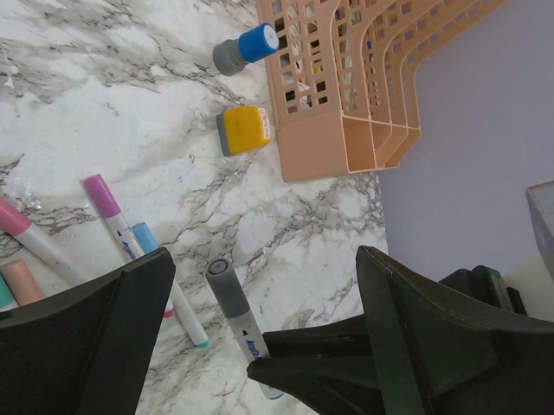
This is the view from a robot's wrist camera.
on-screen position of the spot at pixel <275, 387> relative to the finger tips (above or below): Below.
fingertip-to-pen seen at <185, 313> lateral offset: Left 2.8 inches.
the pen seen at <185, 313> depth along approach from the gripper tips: 1.4 inches.
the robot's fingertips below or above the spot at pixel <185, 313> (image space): Above.
